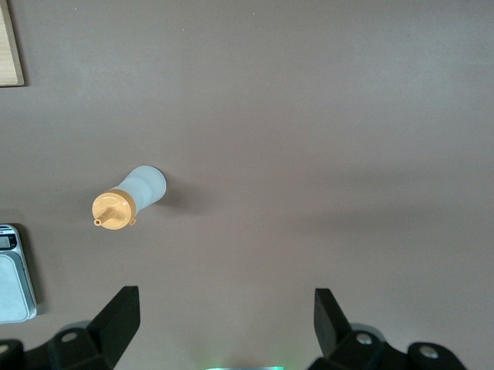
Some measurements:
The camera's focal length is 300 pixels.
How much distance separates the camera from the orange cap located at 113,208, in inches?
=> About 15.7 inches
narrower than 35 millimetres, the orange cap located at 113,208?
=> No
